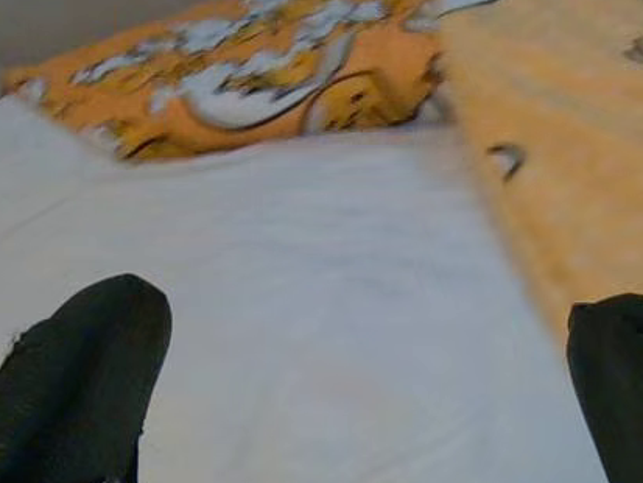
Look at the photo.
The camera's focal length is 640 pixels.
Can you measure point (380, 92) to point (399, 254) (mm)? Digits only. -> 213
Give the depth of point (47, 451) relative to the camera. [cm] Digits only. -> 6.2
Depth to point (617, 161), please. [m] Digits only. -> 0.390
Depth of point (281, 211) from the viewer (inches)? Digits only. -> 21.3
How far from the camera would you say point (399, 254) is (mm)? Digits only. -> 446
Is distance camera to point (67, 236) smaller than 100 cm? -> yes
